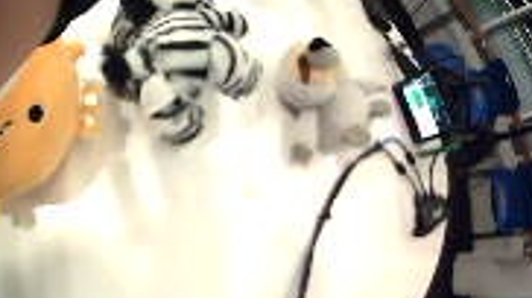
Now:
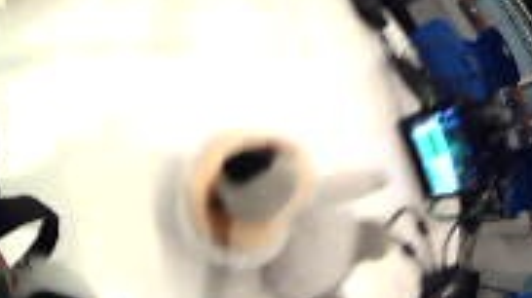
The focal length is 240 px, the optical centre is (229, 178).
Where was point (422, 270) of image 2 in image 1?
[414, 191]
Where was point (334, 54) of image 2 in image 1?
[347, 36]
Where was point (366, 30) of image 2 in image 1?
[374, 29]
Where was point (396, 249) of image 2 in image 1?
[391, 165]
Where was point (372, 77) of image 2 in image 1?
[376, 58]
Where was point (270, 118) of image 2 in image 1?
hidden
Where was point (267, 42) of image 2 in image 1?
[306, 19]
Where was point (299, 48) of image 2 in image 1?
[325, 27]
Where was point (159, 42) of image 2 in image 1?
[248, 4]
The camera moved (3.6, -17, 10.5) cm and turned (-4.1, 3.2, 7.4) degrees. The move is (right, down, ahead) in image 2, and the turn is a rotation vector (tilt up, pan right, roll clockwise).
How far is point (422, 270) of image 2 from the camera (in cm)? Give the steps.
Same point in image 1: (414, 191)
Lens distortion: too large to triangulate
Depth ~ 25.6 cm
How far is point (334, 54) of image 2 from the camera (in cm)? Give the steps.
Same point in image 1: (347, 36)
Lens distortion: too large to triangulate
Depth ~ 25.7 cm
